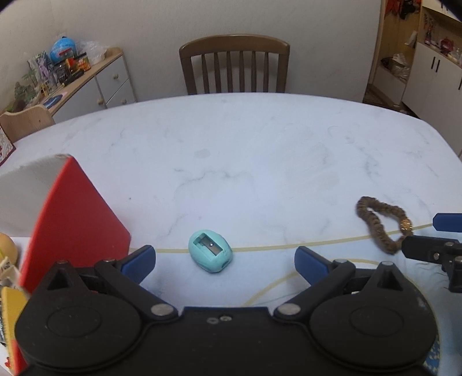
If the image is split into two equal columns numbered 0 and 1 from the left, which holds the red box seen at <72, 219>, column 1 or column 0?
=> Column 0.
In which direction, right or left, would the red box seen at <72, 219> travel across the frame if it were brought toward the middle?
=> Right.
